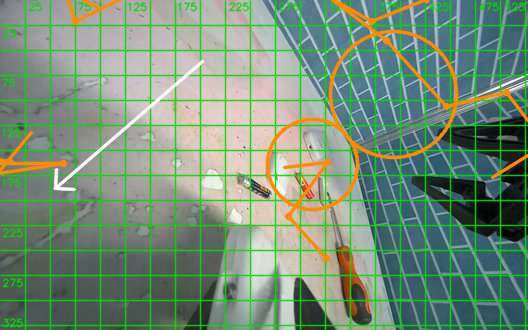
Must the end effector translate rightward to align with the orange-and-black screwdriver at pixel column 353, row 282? yes
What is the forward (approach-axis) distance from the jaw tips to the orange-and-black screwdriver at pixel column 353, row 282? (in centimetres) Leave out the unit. 12.6
